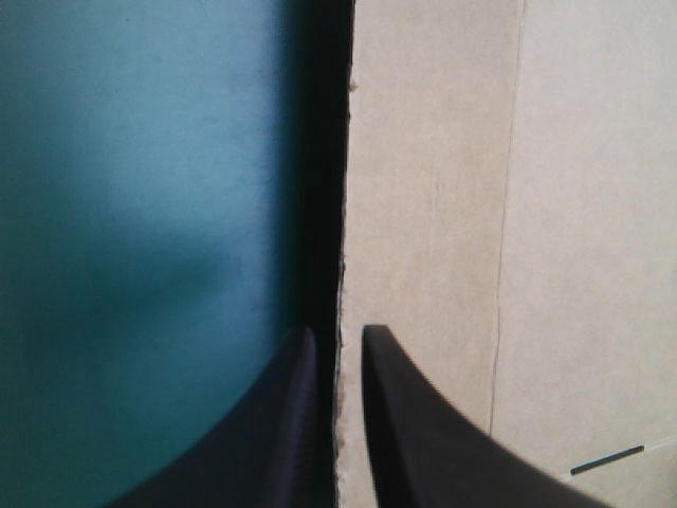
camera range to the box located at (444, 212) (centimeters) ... 21.3
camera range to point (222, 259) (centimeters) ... 18.4
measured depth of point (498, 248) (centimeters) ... 23.6
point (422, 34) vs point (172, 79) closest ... point (172, 79)
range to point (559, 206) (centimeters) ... 25.4
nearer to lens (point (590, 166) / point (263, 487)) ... point (263, 487)
